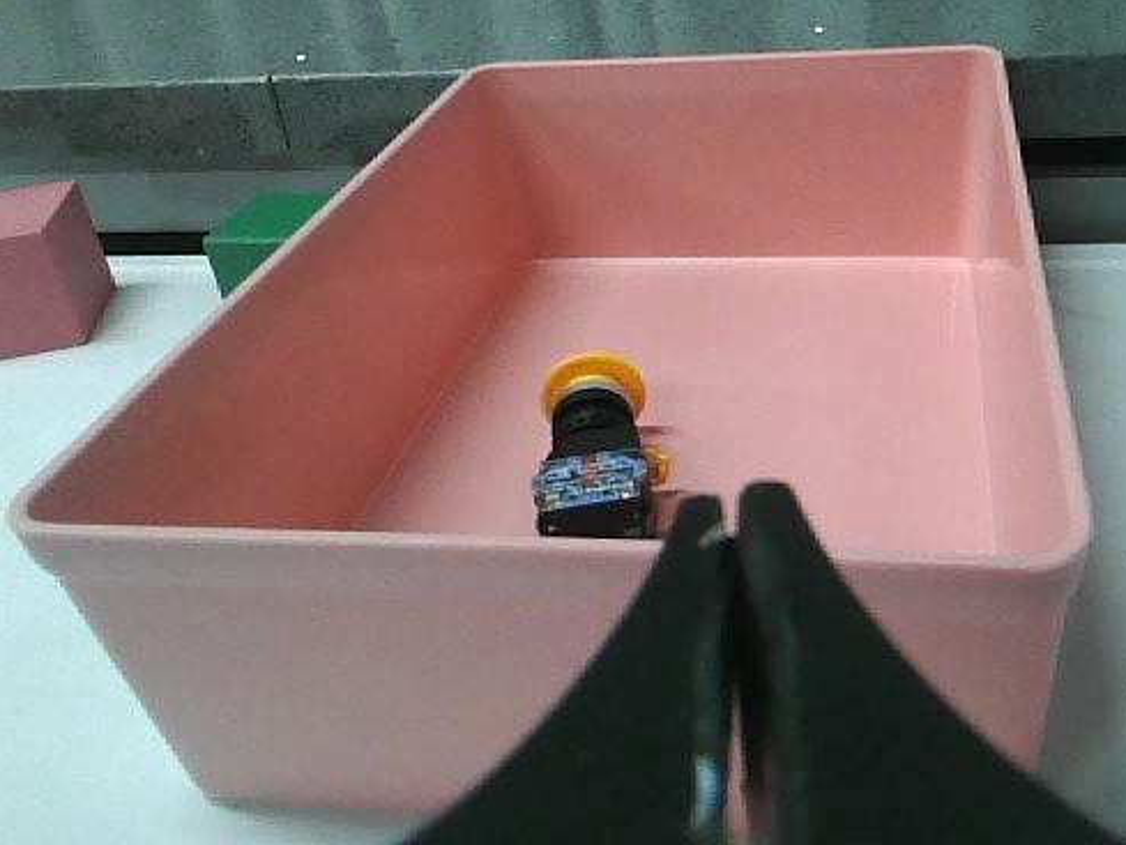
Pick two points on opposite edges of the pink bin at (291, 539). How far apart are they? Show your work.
True size: about 23.9 cm
Edge pixels: (54, 466), (1065, 392)
Apparent size = sqrt((1065 - 54)^2 + (466 - 392)^2) = 1014 px
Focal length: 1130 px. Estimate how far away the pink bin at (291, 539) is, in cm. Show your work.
Distance from the camera = focal length * true size / apparent size = 1130 * 23.9 / 1014 = 26.6 cm
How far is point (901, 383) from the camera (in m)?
0.45
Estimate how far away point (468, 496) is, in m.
0.40
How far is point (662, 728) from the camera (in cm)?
7.2
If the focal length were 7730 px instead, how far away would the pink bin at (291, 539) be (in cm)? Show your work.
Distance from the camera = focal length * true size / apparent size = 7730 * 23.9 / 1014 = 182.2 cm
